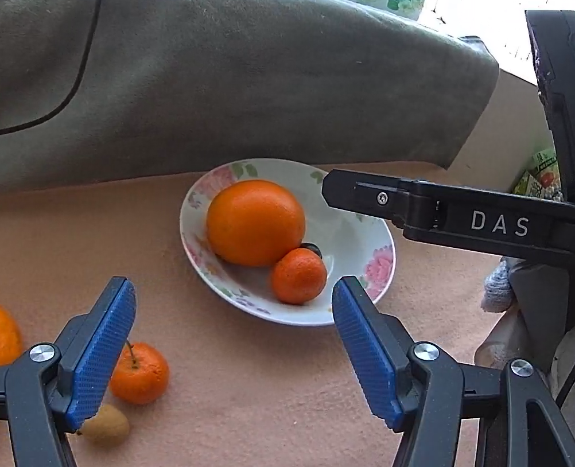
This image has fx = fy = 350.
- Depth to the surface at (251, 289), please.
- 24.9 cm
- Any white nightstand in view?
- No
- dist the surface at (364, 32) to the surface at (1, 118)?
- 31.9 cm
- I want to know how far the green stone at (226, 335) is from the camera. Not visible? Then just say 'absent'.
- absent
